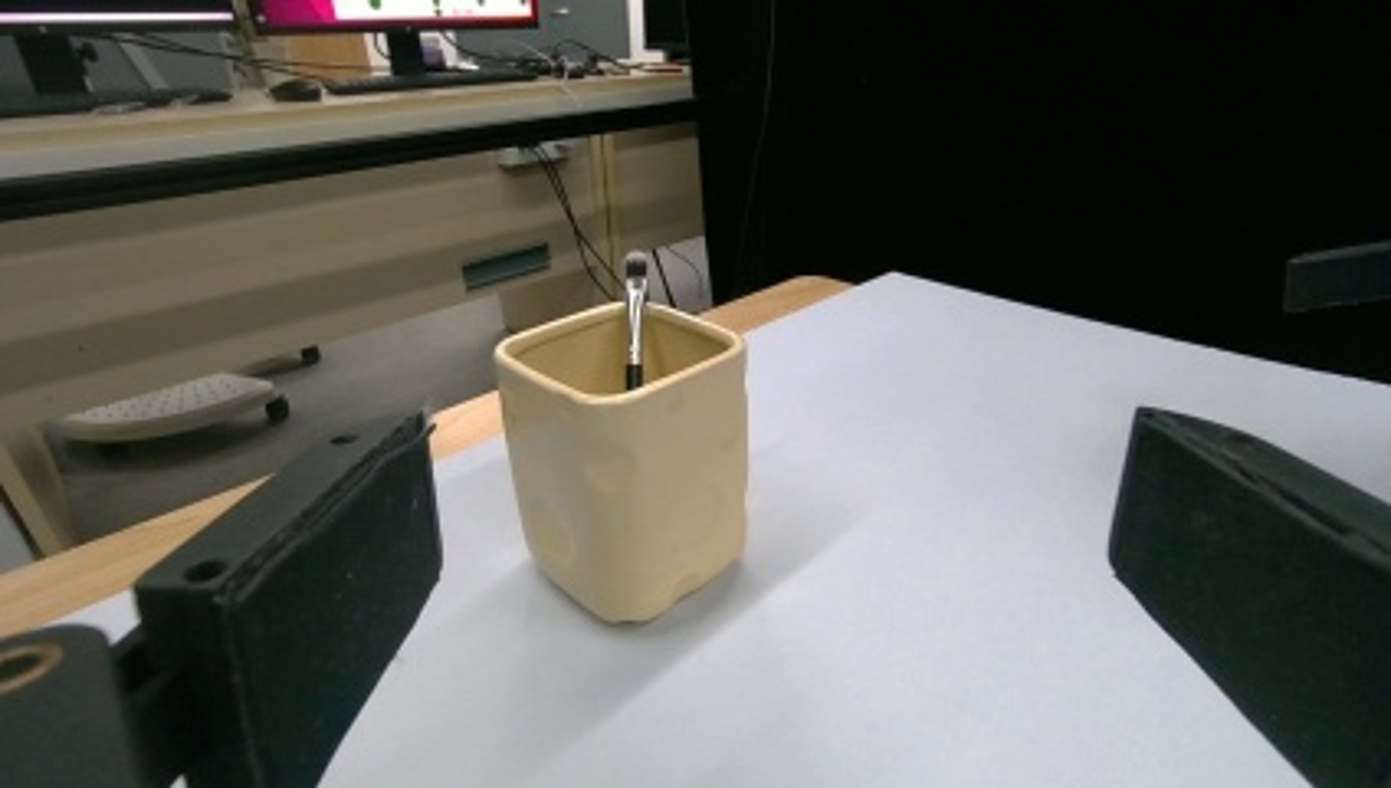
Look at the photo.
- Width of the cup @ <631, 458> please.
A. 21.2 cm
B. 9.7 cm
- B.
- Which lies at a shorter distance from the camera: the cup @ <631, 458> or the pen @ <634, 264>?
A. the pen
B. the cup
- B.
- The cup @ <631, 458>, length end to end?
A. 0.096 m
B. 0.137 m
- B.
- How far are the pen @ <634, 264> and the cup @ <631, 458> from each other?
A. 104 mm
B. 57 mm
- A.
